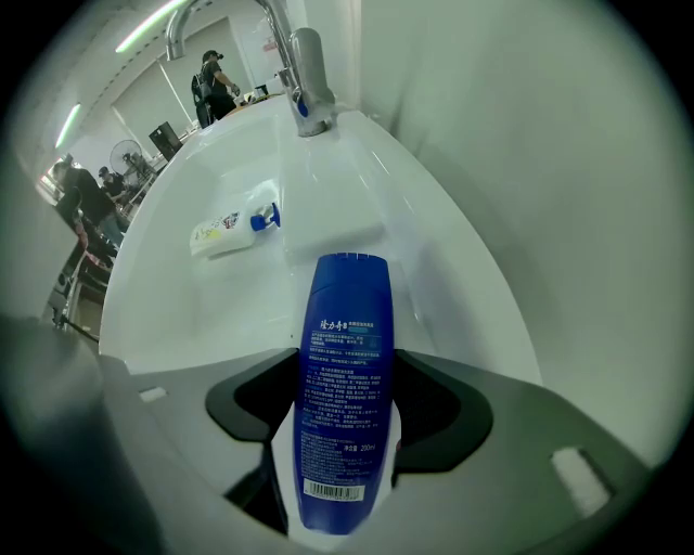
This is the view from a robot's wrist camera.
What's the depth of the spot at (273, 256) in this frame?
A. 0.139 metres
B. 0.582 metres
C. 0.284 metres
C. 0.284 metres
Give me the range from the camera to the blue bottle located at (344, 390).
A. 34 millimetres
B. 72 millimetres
B. 72 millimetres
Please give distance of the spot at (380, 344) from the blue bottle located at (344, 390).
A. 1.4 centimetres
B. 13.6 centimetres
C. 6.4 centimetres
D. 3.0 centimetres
D. 3.0 centimetres
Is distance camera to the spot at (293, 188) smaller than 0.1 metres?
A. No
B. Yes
A. No
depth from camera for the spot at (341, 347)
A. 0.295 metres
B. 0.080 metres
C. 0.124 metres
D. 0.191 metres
B. 0.080 metres
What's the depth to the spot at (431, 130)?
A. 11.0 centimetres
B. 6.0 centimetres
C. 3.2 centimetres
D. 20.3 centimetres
D. 20.3 centimetres
